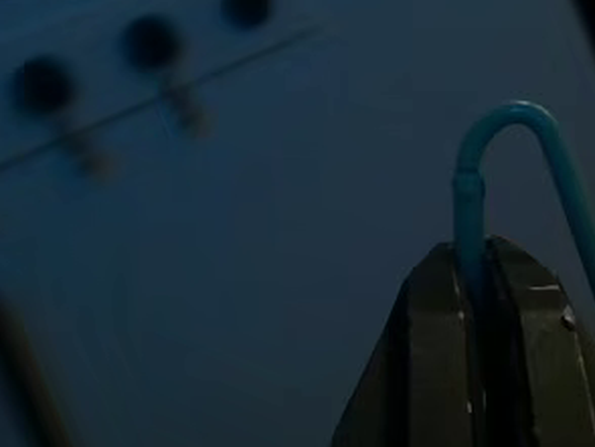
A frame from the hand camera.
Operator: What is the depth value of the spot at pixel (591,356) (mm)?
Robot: 78 mm.
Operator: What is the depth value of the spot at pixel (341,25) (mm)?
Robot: 299 mm.
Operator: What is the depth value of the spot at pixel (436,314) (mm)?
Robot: 87 mm.
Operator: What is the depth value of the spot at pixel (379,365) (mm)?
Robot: 86 mm.
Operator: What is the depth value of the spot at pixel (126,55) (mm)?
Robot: 275 mm.
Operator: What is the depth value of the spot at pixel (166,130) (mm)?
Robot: 280 mm.
